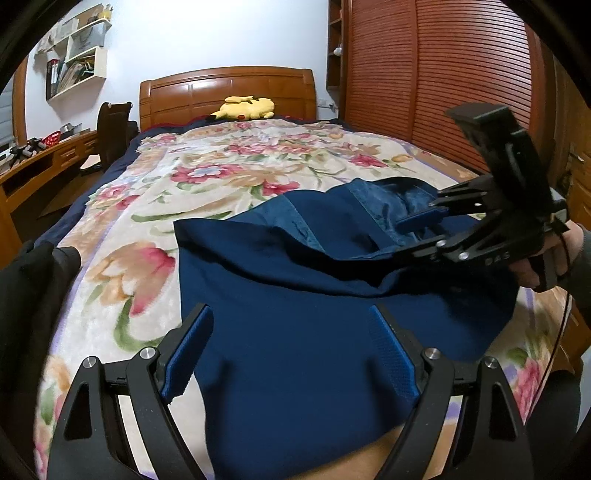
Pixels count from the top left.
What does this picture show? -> It shows a bedroom where black grippers with blue pads are at work around a navy piece of fabric on a bed with a floral cover.
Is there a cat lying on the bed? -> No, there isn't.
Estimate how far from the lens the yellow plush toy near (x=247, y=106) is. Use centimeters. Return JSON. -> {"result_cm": 135.5}
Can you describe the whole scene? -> A bed with a floral cover and a wooden headboard fills most of a bedroom, with navy fabric spread on it and a yellow plush toy near the headboard. On the right, a person's hand holds a black gripper device in front of a slatted wooden wardrobe. On the left are a wooden desk, a chair and white wall shelves.
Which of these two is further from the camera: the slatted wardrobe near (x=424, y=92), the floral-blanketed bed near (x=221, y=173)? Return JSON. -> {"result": "slatted wardrobe"}
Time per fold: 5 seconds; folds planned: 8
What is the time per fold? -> The time per fold is 5 seconds.
